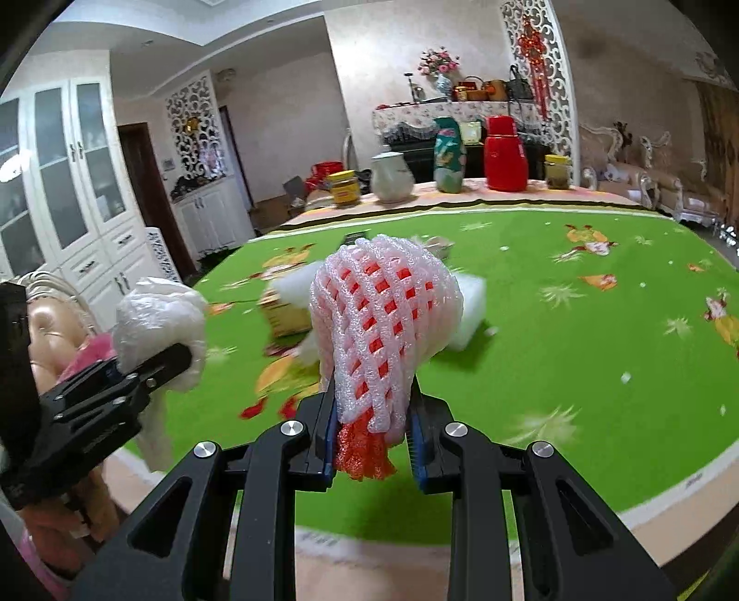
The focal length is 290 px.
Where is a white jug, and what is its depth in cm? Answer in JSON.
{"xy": [393, 182], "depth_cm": 73.4}
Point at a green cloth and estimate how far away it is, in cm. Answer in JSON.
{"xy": [553, 374], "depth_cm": 21.4}
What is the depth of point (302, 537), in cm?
14.1
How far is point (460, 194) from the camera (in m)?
0.76
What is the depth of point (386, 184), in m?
0.74
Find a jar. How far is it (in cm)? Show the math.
Position in the image: (345, 184)
Endpoints: (330, 192), (358, 182)
Size in the image = sqrt((358 - 330)**2 + (192 - 182)**2) = 30 px
True size ~ 8.9 cm
Distance from the camera = focal length * true size / size in the image = 290 * 8.9 / 30 = 86.0 cm
